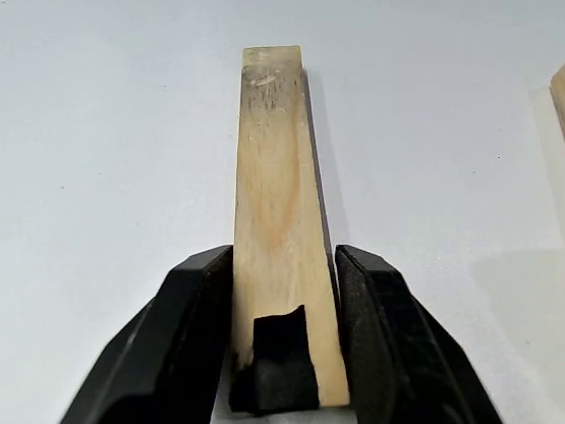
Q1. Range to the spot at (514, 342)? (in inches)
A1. Its depth is about 3.5 inches.

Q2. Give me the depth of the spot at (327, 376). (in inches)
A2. I'd estimate 2.8 inches.

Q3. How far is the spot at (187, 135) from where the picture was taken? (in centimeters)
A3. That's 13.3 centimeters.

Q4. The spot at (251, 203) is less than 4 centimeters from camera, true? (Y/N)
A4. N.

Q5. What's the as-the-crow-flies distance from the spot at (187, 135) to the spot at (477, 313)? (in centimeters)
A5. 12.6 centimeters

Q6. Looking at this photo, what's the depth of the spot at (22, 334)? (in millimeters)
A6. Maybe 94 millimeters.

